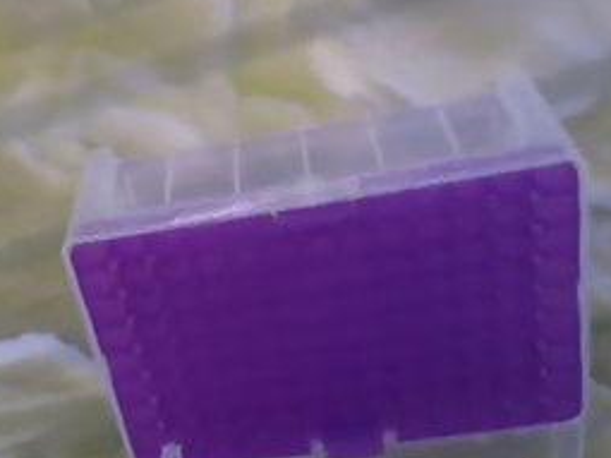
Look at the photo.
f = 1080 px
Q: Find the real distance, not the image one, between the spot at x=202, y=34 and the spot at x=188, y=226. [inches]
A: 2.1 in
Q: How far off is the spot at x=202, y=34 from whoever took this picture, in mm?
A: 273 mm
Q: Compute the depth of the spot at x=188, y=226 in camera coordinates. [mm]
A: 252 mm
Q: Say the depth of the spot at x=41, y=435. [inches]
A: 13.5 in
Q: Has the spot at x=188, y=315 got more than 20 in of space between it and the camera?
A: no
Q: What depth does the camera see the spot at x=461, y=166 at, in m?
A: 0.253 m
